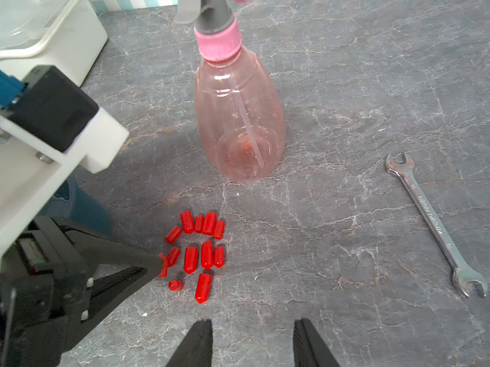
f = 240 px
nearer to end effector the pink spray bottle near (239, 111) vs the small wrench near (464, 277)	The pink spray bottle.
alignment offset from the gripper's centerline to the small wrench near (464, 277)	172 mm right / 48 mm down.
